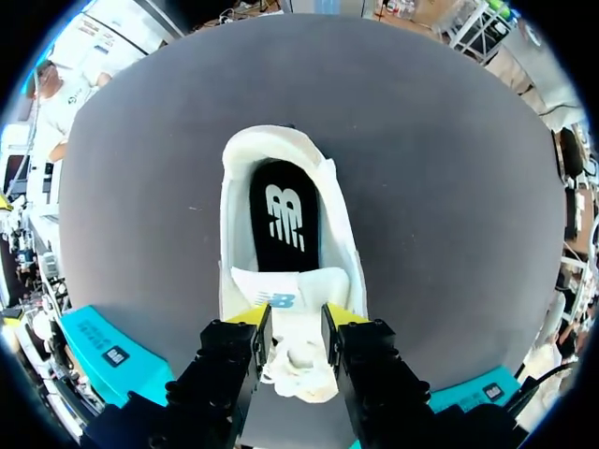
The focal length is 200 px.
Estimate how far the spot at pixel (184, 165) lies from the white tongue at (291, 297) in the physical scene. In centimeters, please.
about 21.4 cm
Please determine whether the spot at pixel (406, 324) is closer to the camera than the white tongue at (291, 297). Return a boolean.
false
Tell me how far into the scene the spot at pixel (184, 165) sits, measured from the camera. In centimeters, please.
about 21.8 cm
